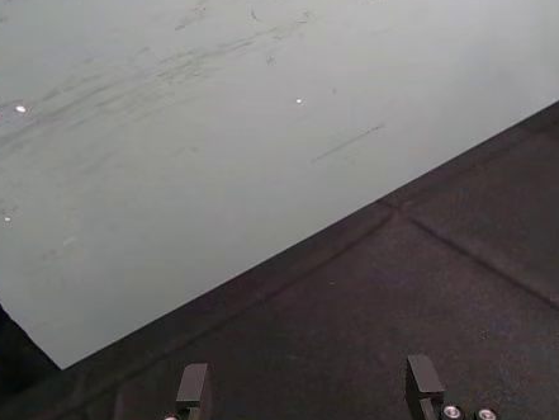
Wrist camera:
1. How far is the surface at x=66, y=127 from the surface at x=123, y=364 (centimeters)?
They're about 29.4 centimeters apart.
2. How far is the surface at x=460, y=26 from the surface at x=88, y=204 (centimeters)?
They're about 55.5 centimeters apart.
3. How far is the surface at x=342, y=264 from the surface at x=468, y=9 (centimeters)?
They're about 42.7 centimeters apart.
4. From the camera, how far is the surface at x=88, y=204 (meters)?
Looks like 0.644 meters.
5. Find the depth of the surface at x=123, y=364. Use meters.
0.505 meters.
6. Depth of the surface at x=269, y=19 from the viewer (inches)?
About 24.3 inches.
